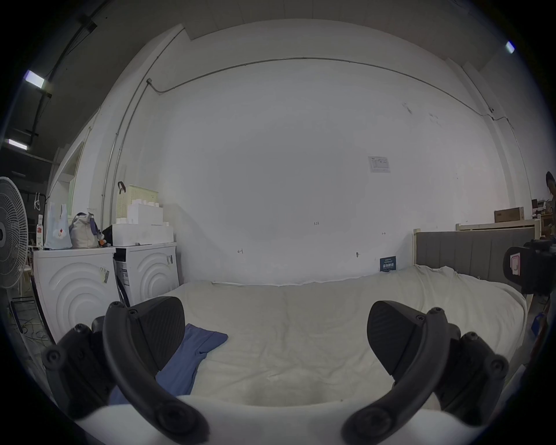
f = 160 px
Prompt: Is it the spot at pixel <226, 138> or the spot at pixel <162, 224> that's farther from the camera?
1) the spot at pixel <162, 224>
2) the spot at pixel <226, 138>
Response: 2

Prompt: Give me the depth of the spot at pixel <235, 149>.
1) 0.46 meters
2) 0.26 meters
3) 1.42 meters
4) 0.80 meters
Response: 3

Prompt: The spot at pixel <336, 267> from the spot at pixel <226, 138>, distance?
1) 2.69 meters
2) 1.57 meters
3) 0.92 meters
4) 4.60 meters
Response: 2

Prompt: How far into the scene is the spot at pixel <336, 267>, counting from the camera?
1) 1.27 meters
2) 1.99 meters
Response: 1

Prompt: Given 0.57 meters, is the spot at pixel <220, 228> nearer the camera than that?
1) Yes
2) No
Response: 2

Prompt: Next, the distance between the spot at pixel <162, 224> and the spot at pixel <197, 218>.
1) 0.10 meters
2) 0.33 meters
3) 0.19 meters
4) 0.06 meters
Response: 2

Prompt: Camera-to-spot at pixel <314, 140> range?
1) 1.36 meters
2) 2.20 meters
Response: 1

Prompt: What's the depth of the spot at pixel <197, 218> in this frame?
1) 1.41 meters
2) 2.23 meters
Response: 1

